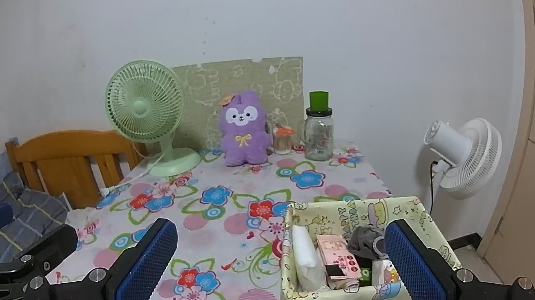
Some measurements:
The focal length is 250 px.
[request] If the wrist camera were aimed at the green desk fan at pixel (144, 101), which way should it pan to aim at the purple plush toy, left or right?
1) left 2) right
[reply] 2)
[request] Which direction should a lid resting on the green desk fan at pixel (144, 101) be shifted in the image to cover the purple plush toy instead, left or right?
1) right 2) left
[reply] 1)
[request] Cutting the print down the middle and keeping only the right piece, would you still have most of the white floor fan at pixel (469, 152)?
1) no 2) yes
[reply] 2)
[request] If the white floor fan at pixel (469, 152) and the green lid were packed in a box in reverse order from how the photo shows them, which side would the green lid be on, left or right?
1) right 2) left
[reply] 1)
